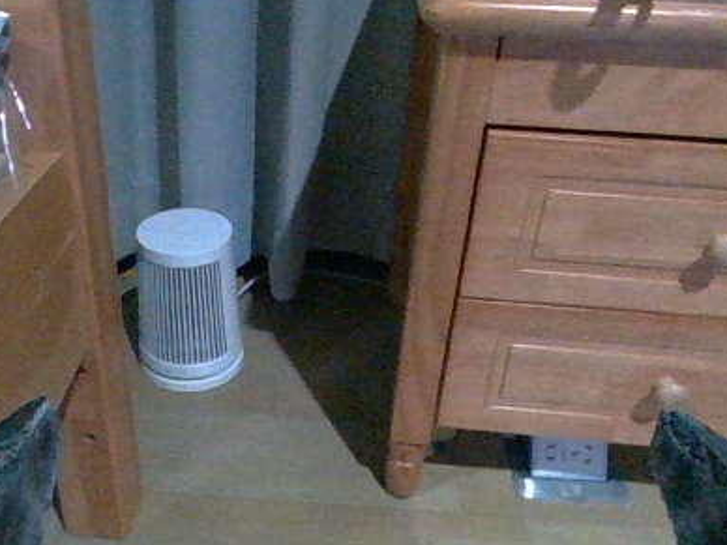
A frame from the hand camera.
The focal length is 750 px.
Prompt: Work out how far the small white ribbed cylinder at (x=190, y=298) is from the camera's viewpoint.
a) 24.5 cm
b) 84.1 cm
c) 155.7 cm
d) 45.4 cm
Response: b

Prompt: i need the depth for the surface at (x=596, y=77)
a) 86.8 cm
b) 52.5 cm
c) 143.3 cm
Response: b

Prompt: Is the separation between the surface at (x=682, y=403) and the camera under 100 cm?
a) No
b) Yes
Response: b

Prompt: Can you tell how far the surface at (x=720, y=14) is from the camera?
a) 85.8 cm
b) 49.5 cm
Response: b

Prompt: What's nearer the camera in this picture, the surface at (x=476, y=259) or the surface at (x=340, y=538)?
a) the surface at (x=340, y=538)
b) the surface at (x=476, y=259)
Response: b

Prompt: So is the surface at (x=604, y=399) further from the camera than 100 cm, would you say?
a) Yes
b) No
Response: b

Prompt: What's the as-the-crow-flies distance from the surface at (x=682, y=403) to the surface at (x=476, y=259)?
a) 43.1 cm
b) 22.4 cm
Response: b

